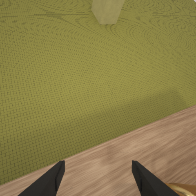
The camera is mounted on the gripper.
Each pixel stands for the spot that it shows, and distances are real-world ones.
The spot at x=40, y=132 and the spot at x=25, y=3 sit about 190 centimetres from each other.
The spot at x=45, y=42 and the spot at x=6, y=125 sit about 106 centimetres from each other.
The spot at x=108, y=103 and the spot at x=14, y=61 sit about 109 centimetres from each other.
